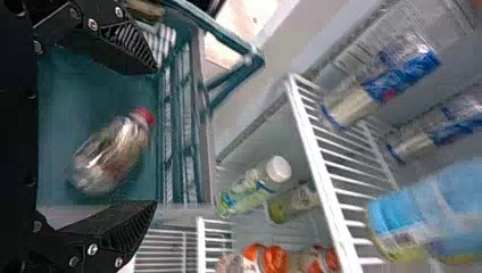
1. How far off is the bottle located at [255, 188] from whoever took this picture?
Relative to the camera, the bottle located at [255, 188] sits at a depth of 41 cm.
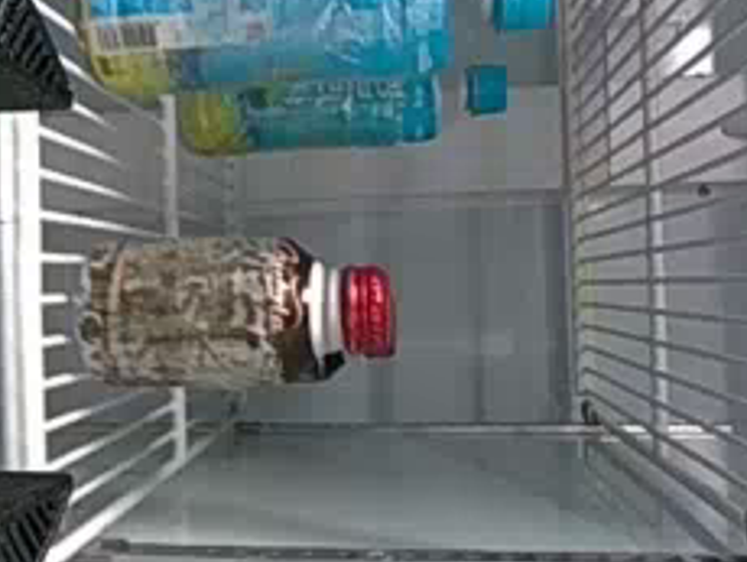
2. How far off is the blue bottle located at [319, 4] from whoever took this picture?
Relative to the camera, the blue bottle located at [319, 4] sits at a depth of 30 cm.
